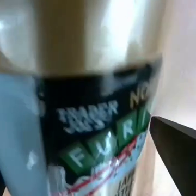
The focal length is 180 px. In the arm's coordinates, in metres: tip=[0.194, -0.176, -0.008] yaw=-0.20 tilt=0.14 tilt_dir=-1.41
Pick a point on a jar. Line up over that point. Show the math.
Jar: at (65, 103)
Spot straight below the gripper: (90, 127)
Error right in the image ≈ -0.015 m
Error up in the image ≈ 0.041 m
Image right, in the arm's axes = (cos(yaw), sin(yaw)) = (cos(-0.20), sin(-0.20)) = (0.980, -0.199)
Image up, in the arm's axes = (-sin(yaw), cos(yaw)) = (0.199, 0.980)
Move = error right × image right + error up × image up = -0.015 × (0.980, -0.199) + 0.041 × (0.199, 0.980) = (-0.007, 0.043) m
Target = tip + move = (0.194, -0.176) + (-0.007, 0.043) = (0.187, -0.133) m
Distance to move = √((-0.007)² + 0.043²) = 0.044 m
Lined up before moving (within 0.02 m)? 0.044 ≥ 0.02, so no
